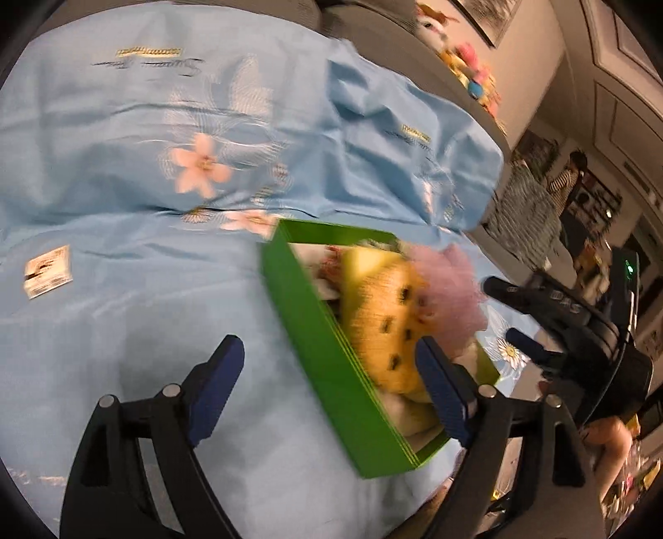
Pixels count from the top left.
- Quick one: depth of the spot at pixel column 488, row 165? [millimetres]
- 529 mm
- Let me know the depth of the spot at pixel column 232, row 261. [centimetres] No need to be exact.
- 29 cm
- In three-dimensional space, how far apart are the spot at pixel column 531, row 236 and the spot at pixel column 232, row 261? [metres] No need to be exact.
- 1.25 m
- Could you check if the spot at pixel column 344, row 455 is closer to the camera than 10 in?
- yes
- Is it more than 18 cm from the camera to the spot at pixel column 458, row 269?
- yes
